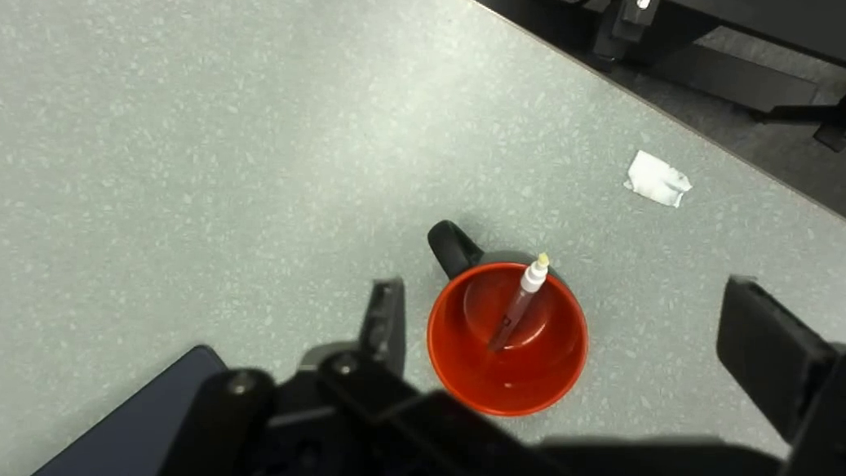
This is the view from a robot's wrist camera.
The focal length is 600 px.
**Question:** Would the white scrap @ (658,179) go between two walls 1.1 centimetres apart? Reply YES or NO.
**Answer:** NO

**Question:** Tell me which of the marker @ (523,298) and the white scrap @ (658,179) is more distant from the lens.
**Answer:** The white scrap is the farther one.

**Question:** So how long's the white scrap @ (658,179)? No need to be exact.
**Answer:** close to 4 centimetres

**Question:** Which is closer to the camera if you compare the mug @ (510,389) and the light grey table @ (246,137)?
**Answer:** The mug is nearer the lens.

